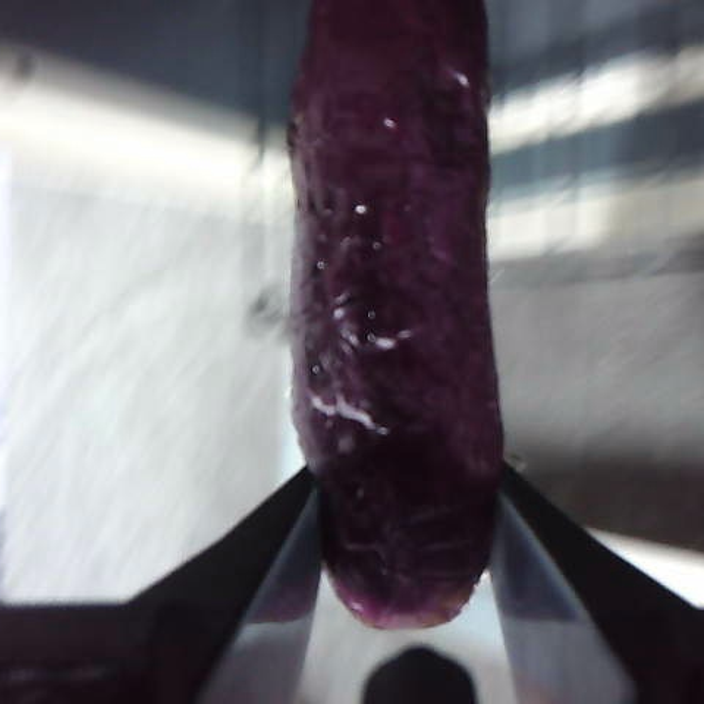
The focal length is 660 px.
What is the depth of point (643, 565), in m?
0.23
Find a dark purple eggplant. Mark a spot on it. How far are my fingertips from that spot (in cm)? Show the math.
Where the fingertips would meet: at (416, 509), depth ~ 12.3 cm
Dark purple eggplant: at (396, 409), depth ~ 10.3 cm
Ahead = object depth - fingertip depth = 10.3 - 12.3 = -2.0 cm
Right of the fingertips ~ -0.3 cm
Down from the fingertips ~ -2.0 cm
Straight-line distance = sqrt(ahead**2 + right**2 + down**2) = sqrt((-2.0)**2 + (-0.3)**2 + (-2.0)**2) = 2.8 cm
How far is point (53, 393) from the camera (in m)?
0.61
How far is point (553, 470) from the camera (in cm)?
25.4
